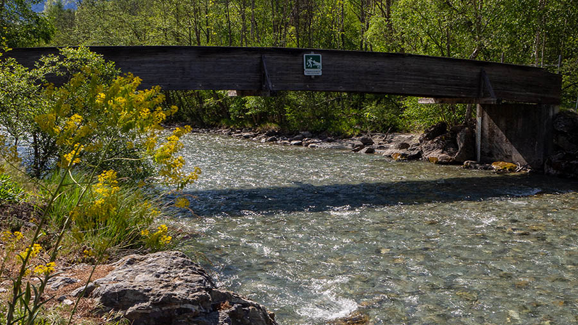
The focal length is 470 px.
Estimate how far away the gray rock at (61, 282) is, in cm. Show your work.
Endpoints: (47, 287), (75, 278)
Actual size ~ 21.4 cm
Apparent size = sqrt((75 - 47)**2 + (287 - 278)**2) = 29 px
Distance = focal length * actual size / apparent size = 470 * 21.4 / 29 = 346.8 cm
